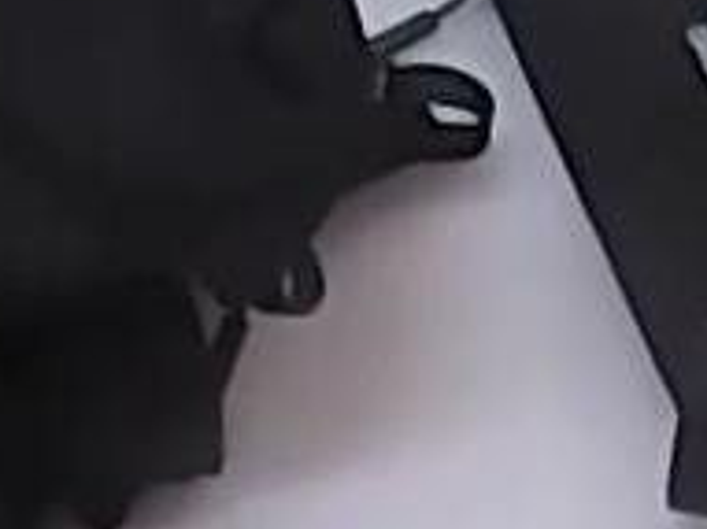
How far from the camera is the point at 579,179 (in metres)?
0.657

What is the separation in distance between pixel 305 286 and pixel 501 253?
3.06 inches

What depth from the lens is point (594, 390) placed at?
63.0 centimetres

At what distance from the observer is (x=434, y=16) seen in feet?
2.272

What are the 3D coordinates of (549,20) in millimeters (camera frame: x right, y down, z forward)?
(61, -76, 672)

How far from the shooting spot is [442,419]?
0.634 meters

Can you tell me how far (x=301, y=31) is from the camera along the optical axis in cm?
58.7

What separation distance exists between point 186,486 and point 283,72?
0.408 feet

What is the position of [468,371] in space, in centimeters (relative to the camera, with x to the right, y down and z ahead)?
(3.4, 3.2, 63.9)

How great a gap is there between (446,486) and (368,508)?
0.076ft

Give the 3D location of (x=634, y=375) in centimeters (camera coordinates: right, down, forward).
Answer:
(8.2, 3.3, 62.9)

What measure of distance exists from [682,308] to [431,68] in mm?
106

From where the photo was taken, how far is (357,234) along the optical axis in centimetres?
66.1

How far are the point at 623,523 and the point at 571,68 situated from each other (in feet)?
0.479

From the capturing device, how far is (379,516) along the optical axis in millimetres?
621

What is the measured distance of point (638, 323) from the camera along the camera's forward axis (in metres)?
0.632

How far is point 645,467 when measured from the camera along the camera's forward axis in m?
0.615
